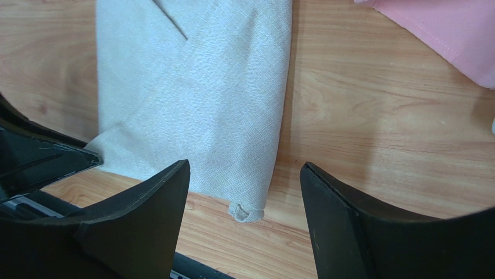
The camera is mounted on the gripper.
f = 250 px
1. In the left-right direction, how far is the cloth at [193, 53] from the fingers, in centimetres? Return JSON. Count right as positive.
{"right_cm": -4.8}
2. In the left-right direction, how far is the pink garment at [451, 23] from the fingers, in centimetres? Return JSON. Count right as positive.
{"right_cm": 12.9}
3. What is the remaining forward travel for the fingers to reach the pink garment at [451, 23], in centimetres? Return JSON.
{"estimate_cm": 7.1}
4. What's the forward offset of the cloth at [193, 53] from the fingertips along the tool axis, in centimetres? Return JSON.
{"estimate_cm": 13.2}
